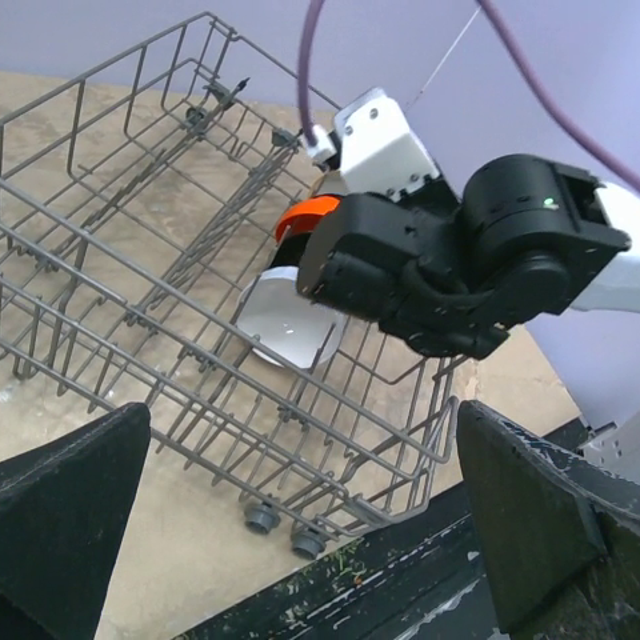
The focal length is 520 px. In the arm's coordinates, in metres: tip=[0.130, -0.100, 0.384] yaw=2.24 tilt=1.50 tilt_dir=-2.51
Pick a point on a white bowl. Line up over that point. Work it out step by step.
White bowl: pixel (292, 326)
Going straight down, the gripper lands at: (104, 611)
Error right in the picture ≈ 0.118 m
Error up in the picture ≈ 0.278 m
Picture right, in the arm's axes = (cos(yaw), sin(yaw)) = (cos(2.24), sin(2.24)) = (-0.620, 0.784)
Picture up, in the arm's axes = (-sin(yaw), cos(yaw)) = (-0.784, -0.620)
Move = error right * picture right + error up * picture up = 0.118 * (-0.620, 0.784) + 0.278 * (-0.784, -0.620) = (-0.291, -0.080) m
New position = tip + move = (0.130, -0.100) + (-0.291, -0.080) = (-0.161, -0.180) m
Distance to move = sqrt((-0.291)^2 + (-0.080)^2) = 0.302 m
Lined up to begin with (within 0.02 m)? 0.302 >= 0.02, so no
